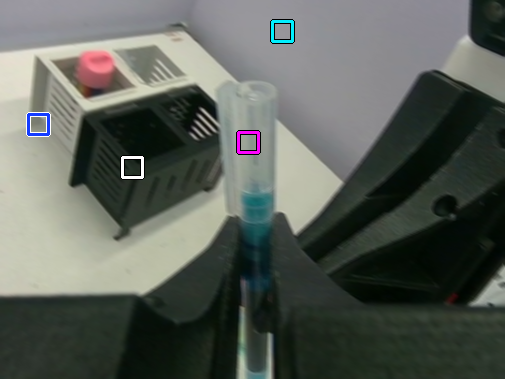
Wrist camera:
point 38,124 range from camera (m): 0.620
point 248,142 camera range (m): 0.107
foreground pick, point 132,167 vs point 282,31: point 132,167
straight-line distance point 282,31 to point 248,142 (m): 0.828
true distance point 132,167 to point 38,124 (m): 0.238
